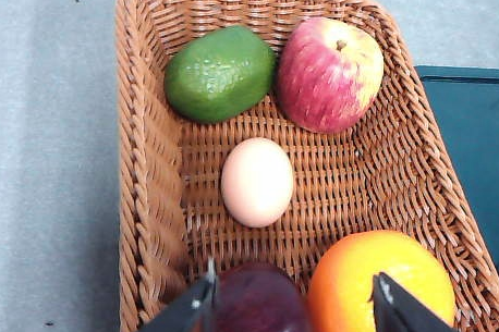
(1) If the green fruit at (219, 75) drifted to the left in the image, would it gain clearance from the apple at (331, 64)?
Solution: yes
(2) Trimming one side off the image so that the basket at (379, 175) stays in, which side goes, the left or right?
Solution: left
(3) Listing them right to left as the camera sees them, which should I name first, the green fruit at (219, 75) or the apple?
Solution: the apple
